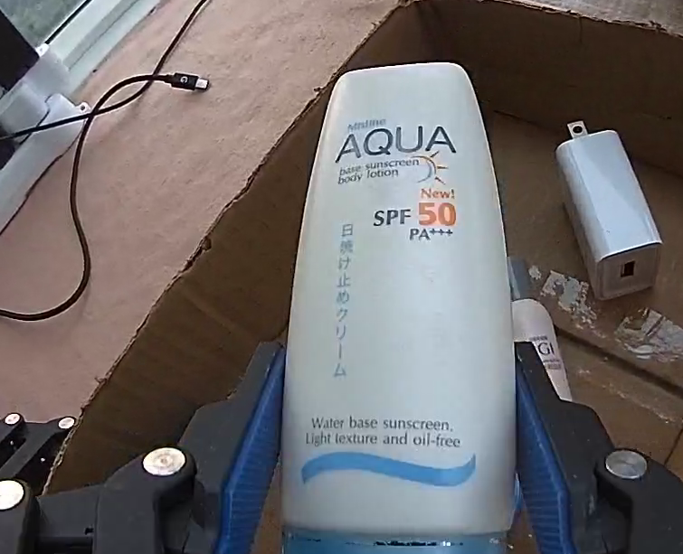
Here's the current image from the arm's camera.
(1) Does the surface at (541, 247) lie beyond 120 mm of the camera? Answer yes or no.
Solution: yes
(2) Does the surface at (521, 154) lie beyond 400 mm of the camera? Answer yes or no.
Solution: no
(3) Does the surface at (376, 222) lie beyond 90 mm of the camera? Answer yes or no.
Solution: yes
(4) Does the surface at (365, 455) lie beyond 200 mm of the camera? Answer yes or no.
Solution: no
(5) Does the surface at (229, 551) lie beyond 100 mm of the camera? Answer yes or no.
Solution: no
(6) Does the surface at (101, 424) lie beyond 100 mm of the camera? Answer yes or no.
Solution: yes
